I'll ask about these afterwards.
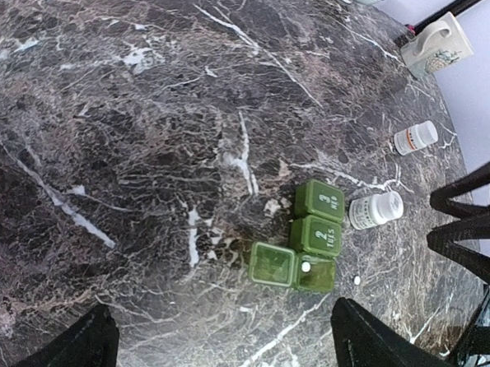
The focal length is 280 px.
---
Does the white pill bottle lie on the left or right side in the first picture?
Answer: Right
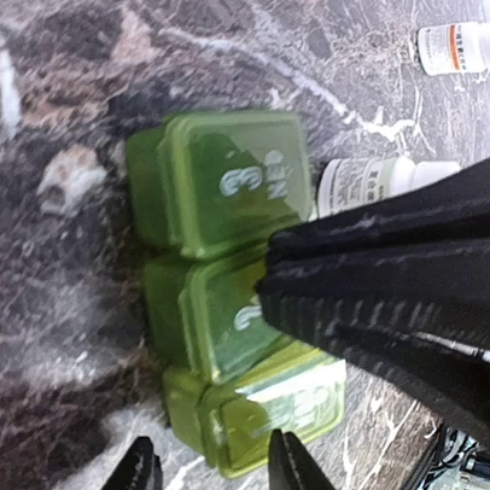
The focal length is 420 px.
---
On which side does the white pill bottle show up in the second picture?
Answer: Right
